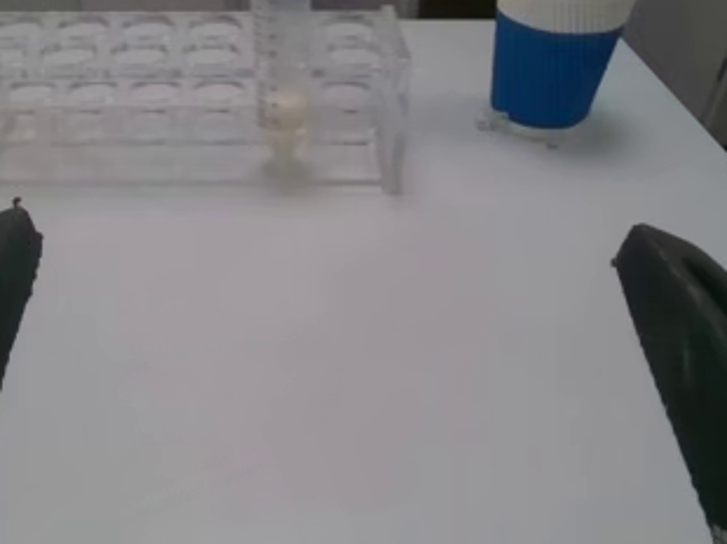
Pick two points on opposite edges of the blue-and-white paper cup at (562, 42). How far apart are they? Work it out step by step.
Real size ≈ 6.3 cm
Edge pixels: (496, 39), (613, 46)
Size in pixels = sqrt((613 - 496)^2 + (46 - 39)^2) = 117 px
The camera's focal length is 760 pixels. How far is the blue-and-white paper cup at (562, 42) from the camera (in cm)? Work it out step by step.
Depth = focal length * real size / size in pixels = 760 * 6.3 / 117 = 40.9 cm
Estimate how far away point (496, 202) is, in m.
0.405
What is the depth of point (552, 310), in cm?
33.9
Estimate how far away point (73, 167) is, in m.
0.424
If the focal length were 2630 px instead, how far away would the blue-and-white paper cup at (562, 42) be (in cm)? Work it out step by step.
Depth = focal length * real size / size in pixels = 2630 * 6.3 / 117 = 141.6 cm
